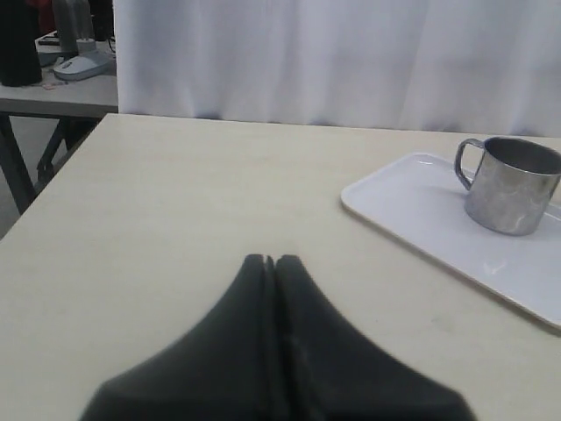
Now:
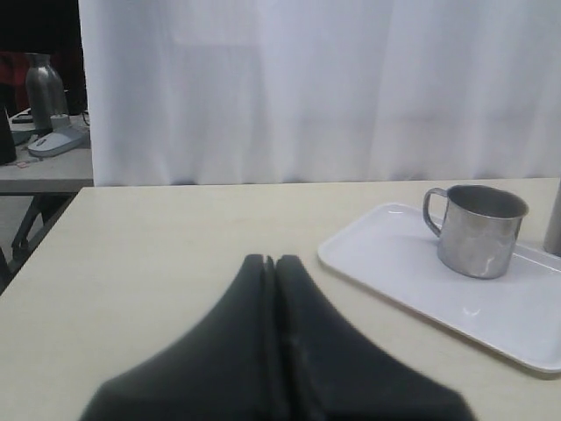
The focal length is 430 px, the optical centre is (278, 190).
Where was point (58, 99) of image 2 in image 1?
[84, 23]
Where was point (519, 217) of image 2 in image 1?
[557, 175]
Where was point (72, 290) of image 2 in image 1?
[95, 212]
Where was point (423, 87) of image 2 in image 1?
[471, 29]
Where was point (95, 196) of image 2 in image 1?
[118, 123]
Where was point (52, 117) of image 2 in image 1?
[78, 41]
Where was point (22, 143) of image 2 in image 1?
[48, 65]
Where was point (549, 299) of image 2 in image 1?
out of view
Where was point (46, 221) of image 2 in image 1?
[69, 148]
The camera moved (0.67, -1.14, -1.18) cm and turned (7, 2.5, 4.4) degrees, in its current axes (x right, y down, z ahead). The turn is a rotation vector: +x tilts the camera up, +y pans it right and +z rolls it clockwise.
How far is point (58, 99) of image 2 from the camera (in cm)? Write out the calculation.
Same point in image 1: (84, 23)
Lens distortion: small
Without the rotation = (84, 23) rotated by (-7, -2.5, -4.4) degrees = (58, 94)
Shift in y = 94 − 99 = -5 px, too small to triangulate
Depth by eye ≈ 102.0 cm
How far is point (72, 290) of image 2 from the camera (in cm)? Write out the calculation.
Same point in image 1: (95, 212)
Lens distortion: small
Without the rotation = (95, 212) rotated by (-7, -2.5, -4.4) degrees = (74, 282)
Shift in y = 282 − 290 = -8 px, too small to triangulate
Depth by eye ≈ 47.2 cm
